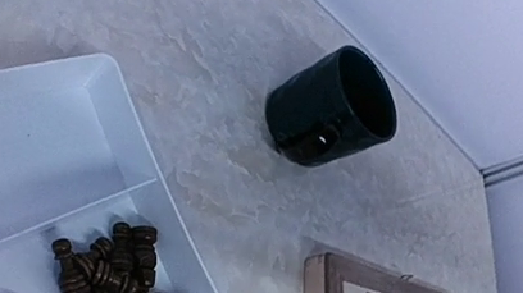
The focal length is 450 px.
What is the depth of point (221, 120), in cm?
35.3
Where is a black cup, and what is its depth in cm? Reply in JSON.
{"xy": [332, 111], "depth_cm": 35.0}
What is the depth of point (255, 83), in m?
0.402
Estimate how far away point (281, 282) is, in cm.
34.6
